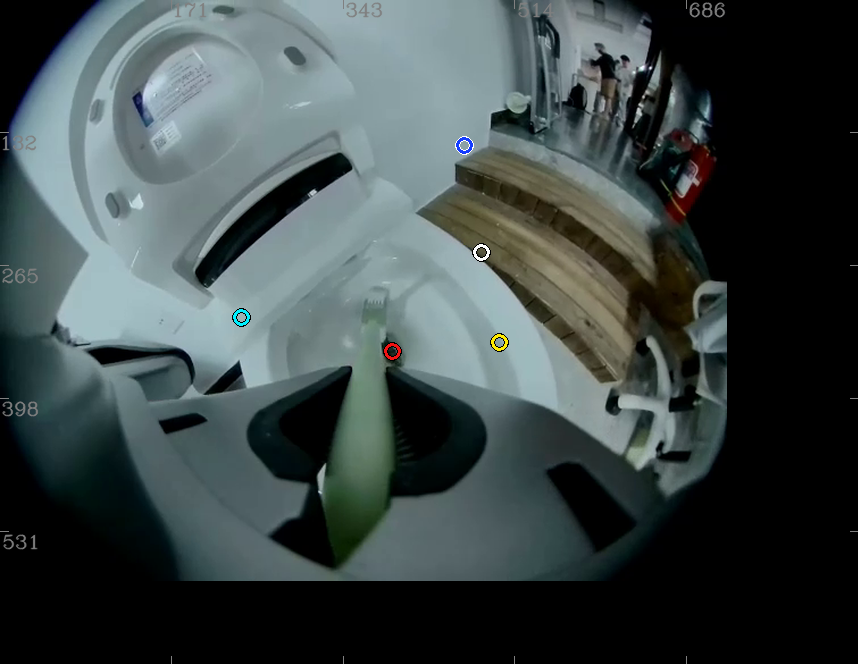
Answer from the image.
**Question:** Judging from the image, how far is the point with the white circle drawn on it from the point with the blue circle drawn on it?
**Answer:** 575 millimetres

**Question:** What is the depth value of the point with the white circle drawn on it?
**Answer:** 544 millimetres

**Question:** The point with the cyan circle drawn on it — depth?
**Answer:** 238 millimetres

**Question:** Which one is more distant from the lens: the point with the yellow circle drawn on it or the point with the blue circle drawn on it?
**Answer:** The point with the blue circle drawn on it

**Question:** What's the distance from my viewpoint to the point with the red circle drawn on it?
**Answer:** 445 millimetres

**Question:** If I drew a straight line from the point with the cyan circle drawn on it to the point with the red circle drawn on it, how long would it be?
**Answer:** 365 millimetres

